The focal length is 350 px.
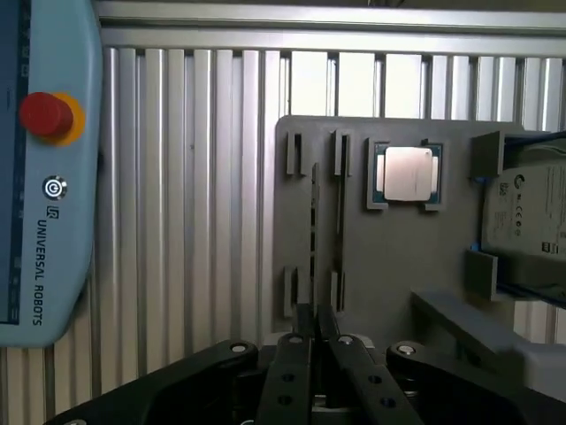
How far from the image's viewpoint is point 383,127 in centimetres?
28.7

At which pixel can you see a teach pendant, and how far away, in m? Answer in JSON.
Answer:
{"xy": [44, 177], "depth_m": 0.250}

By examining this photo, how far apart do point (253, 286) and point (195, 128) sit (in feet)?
0.464

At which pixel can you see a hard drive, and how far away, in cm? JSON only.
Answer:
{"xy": [526, 222], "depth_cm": 23.6}

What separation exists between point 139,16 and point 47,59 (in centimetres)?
8.3

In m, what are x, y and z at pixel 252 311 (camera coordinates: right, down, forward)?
(-0.025, 0.081, 0.297)

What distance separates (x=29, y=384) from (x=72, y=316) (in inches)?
2.78

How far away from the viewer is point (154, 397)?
79mm

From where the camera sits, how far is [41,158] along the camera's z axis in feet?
0.816

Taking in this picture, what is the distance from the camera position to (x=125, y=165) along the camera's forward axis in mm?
292

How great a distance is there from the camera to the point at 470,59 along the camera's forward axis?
0.296 m

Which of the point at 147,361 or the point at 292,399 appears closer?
the point at 292,399

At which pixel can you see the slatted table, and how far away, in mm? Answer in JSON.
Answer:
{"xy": [204, 204], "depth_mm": 293}

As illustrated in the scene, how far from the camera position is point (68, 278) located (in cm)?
25.5

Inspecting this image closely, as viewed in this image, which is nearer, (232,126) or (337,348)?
(337,348)

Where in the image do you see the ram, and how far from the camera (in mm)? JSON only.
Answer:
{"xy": [314, 232], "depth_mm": 289}

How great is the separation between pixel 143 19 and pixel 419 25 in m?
0.230

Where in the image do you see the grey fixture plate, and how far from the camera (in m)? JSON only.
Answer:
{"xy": [389, 257], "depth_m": 0.291}

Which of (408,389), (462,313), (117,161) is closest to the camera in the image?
(408,389)

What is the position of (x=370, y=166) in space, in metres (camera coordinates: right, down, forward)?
(0.070, -0.039, 0.277)

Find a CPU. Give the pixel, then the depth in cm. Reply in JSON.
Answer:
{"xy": [407, 173], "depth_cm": 27.4}

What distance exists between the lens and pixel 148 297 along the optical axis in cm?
29.5

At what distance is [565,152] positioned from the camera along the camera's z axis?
0.681ft
